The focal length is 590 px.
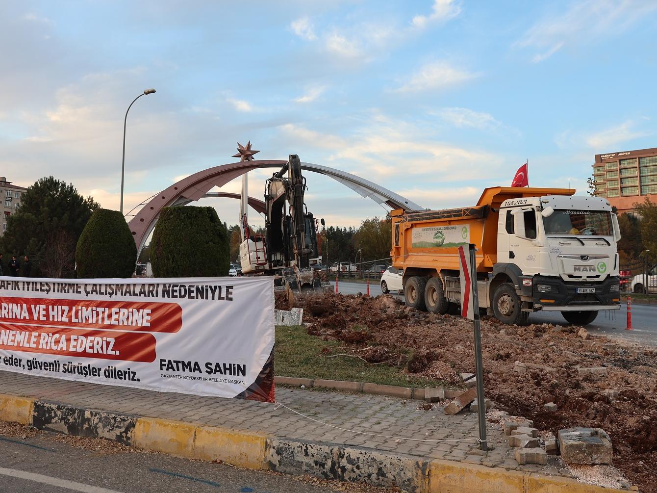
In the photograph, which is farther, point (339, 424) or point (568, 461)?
point (339, 424)

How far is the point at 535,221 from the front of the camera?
13971mm

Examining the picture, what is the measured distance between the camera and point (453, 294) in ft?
53.7

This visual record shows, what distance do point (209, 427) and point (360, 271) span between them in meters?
51.3

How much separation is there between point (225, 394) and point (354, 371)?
2.63 m

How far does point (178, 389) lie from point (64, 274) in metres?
29.5

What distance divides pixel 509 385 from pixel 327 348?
123 inches

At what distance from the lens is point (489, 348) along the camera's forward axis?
9992 millimetres

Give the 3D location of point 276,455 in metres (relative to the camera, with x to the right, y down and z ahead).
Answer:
(-0.41, 1.65, 4.66)

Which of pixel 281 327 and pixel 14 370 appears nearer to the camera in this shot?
pixel 14 370

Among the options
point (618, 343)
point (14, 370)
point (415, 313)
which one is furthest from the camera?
point (415, 313)

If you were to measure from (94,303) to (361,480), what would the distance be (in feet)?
12.3

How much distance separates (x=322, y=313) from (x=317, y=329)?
272 centimetres

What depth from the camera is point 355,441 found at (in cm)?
483

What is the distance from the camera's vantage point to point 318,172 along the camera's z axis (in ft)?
131

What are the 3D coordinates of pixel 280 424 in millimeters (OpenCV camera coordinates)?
(-441, 1610, 5345)

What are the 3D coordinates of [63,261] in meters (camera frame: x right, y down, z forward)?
(-14.70, 0.84, 31.79)

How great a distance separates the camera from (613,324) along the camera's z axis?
52.2 ft

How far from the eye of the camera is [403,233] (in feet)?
63.3

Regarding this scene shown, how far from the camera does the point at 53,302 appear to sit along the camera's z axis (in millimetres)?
6761

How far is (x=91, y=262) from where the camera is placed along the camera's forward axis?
1923 centimetres

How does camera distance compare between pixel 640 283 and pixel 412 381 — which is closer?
pixel 412 381

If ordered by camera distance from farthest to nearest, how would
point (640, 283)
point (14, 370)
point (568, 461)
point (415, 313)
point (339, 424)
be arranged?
point (640, 283)
point (415, 313)
point (14, 370)
point (339, 424)
point (568, 461)
